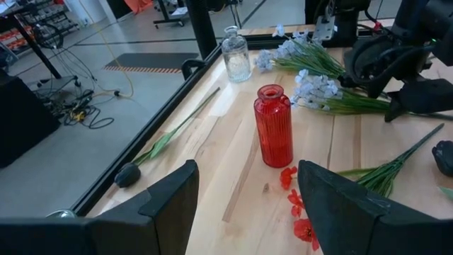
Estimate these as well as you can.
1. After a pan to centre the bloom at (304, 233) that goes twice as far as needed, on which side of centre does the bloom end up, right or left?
Left
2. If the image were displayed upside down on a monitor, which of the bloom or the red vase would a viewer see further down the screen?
The red vase
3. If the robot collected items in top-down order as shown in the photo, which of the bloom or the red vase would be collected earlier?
The red vase
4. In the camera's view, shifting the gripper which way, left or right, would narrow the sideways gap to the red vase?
Right
